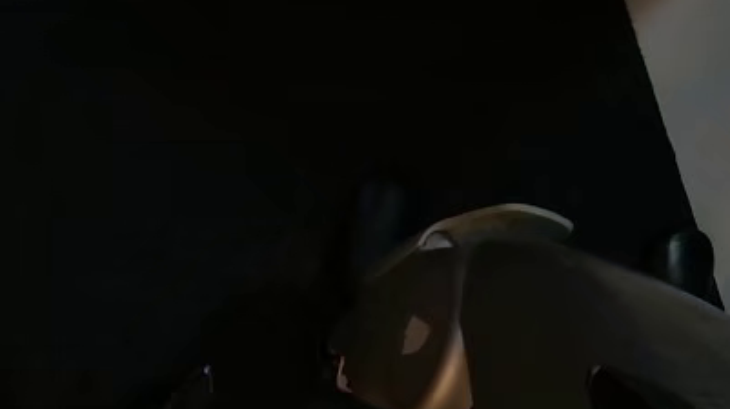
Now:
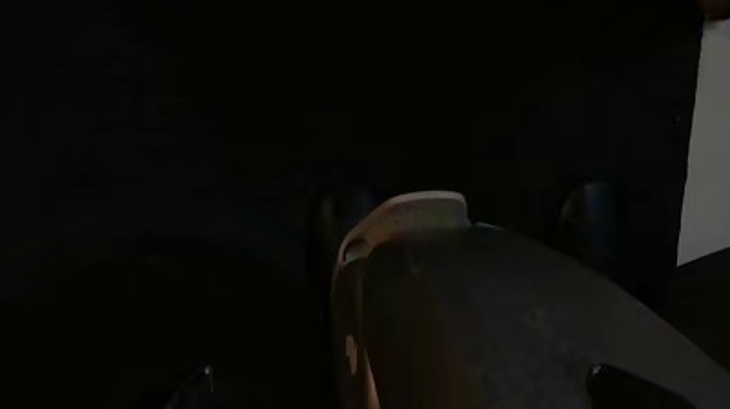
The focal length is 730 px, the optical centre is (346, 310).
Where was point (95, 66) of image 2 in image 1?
[101, 327]
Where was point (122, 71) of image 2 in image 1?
[125, 322]
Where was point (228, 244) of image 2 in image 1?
out of view
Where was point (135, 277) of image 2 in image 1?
out of view
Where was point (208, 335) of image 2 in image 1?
out of view
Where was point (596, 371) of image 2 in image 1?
on the gripper
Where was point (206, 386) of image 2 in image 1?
on the gripper
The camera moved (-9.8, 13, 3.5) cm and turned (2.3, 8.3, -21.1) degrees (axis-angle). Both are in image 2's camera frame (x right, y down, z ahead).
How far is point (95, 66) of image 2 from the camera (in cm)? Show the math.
Match in image 1: (101, 327)
Lens distortion: small
Without the rotation = (101, 327) rotated by (-2.3, -8.3, 21.1) degrees = (-15, 243)
Parallax in y = 243 − 66 = 177 px
Pixels from centre = 243 − 310 = -67 px
Depth = (focal length × move down − pixels from centre × move ahead) / parallax = (730 × 13 − (-67) × 3.5) / 177 = (9490 − (-234.5)) / 177 = 9724.5 / 177 = 54.9 cm
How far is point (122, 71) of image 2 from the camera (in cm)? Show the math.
Match in image 1: (125, 322)
Lens distortion: small
Without the rotation = (125, 322) rotated by (-2.3, -8.3, 21.1) degrees = (12, 247)
Parallax in y = 247 − 71 = 176 px
Pixels from centre = 247 − 310 = -63 px
Depth = (focal length × move down − pixels from centre × move ahead) / parallax = (730 × 13 − (-63) × 3.5) / 176 = (9490 − (-220.5)) / 176 = 9710.5 / 176 = 55.2 cm
